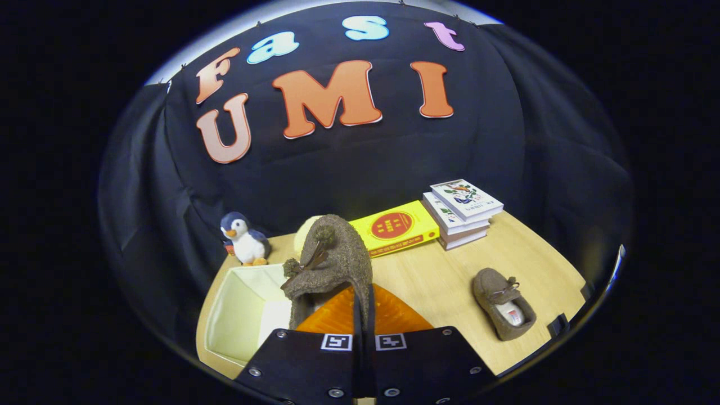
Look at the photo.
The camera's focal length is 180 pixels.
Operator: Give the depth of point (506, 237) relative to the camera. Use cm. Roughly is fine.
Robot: Its depth is about 45cm.
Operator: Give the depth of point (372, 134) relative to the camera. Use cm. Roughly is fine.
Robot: Its depth is about 61cm.
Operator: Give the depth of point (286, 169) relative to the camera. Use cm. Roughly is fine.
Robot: Its depth is about 65cm.
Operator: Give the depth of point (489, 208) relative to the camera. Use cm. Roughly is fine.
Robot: Its depth is about 46cm.
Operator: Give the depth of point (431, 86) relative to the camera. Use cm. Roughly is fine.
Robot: Its depth is about 52cm.
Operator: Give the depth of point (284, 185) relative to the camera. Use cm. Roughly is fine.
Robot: Its depth is about 68cm.
